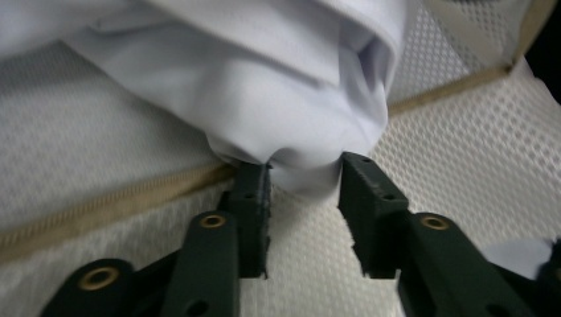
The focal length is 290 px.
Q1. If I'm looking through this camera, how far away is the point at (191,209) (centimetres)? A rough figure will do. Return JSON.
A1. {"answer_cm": 11}

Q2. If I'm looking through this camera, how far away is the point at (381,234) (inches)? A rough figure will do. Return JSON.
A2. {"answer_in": 3}

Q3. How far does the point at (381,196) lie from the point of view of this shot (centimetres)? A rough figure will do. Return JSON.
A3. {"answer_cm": 7}

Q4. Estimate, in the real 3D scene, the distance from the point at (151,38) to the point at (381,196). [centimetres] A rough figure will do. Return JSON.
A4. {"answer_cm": 9}

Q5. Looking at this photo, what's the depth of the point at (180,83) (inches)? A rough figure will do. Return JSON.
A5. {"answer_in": 4}

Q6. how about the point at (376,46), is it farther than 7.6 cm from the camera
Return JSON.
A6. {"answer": true}

